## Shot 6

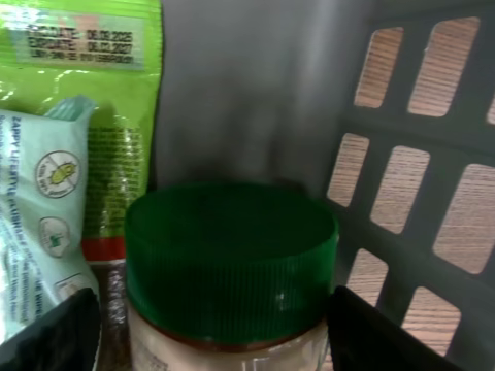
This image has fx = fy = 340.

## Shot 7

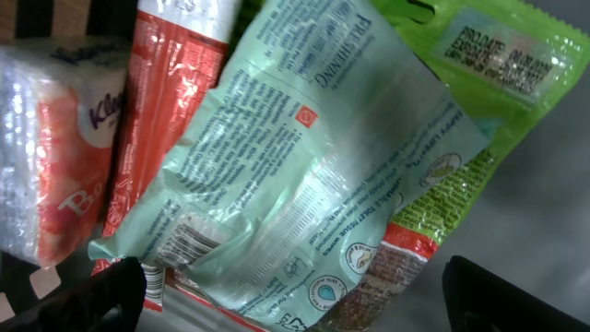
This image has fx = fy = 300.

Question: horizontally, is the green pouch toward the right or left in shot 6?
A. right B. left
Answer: B. left

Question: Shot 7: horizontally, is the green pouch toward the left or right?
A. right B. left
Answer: A. right

